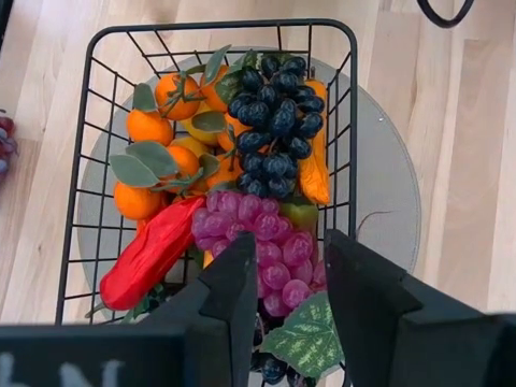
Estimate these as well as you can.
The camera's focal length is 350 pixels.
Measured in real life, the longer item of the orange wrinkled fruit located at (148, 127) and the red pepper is the red pepper.
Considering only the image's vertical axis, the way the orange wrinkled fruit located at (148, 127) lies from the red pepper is up.
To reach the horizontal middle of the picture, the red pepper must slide right.
